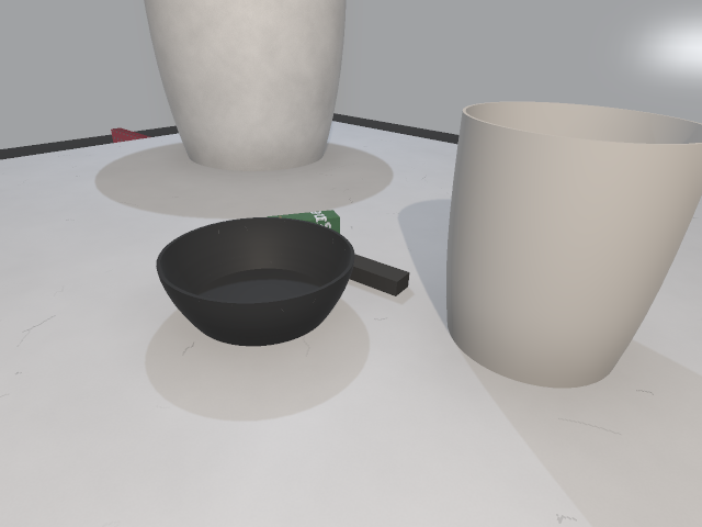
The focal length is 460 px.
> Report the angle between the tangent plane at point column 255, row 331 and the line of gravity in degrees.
24
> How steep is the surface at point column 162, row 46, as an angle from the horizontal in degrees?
84
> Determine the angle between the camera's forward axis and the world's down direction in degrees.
63
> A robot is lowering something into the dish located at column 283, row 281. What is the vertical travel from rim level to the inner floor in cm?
3.0
